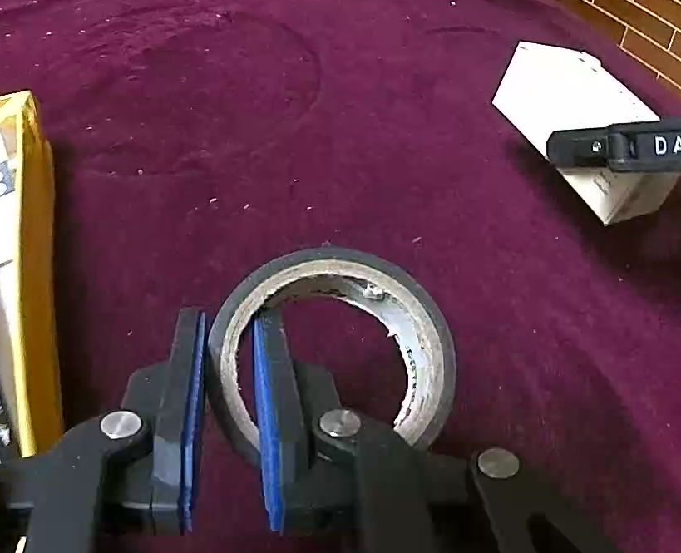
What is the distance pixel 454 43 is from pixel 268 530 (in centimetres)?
39.6

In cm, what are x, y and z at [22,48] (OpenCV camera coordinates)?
(-26.8, -19.1, 34.3)

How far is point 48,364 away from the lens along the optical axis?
0.175 m

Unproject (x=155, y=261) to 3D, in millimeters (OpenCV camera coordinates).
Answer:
(-90, -6, 238)

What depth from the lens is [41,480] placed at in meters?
0.064

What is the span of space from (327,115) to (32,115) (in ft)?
0.611

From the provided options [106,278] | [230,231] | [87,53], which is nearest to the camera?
[106,278]

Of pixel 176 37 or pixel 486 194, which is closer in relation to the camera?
pixel 486 194

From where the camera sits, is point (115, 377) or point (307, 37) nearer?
point (115, 377)

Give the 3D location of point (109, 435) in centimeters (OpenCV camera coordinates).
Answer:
(-3.5, 2.6, 7.2)

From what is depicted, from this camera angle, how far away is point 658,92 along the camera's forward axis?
0.409 m

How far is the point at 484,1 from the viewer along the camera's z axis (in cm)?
47.9

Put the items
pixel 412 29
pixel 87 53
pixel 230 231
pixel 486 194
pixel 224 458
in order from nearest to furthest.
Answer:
pixel 224 458 < pixel 230 231 < pixel 486 194 < pixel 87 53 < pixel 412 29

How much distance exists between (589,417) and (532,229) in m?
0.114

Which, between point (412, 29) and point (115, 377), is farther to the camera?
point (412, 29)

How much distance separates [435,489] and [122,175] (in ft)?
0.843

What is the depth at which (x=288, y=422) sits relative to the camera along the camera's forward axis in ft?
0.274

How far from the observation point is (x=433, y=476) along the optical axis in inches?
3.01

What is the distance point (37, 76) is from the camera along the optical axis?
320 mm

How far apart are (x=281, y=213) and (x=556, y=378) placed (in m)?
0.165

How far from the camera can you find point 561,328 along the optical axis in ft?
0.799

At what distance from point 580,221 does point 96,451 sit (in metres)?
0.296

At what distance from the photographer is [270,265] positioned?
0.419 ft
